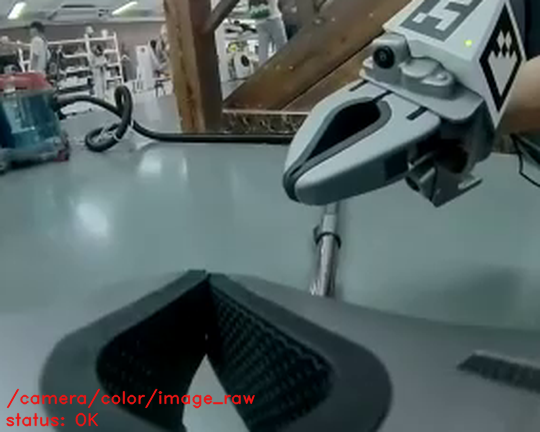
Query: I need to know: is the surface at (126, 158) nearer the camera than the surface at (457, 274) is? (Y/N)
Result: N
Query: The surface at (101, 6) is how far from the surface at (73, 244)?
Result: The distance is about 570.9 cm.
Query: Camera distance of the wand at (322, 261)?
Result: The depth is 49.0 cm.
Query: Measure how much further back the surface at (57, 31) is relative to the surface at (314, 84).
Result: By about 265.4 cm.
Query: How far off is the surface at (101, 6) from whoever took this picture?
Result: 375.4 cm, roughly.
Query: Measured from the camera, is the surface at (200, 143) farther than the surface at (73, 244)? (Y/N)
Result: Y
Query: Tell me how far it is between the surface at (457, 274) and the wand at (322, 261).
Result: About 21.7 cm apart.
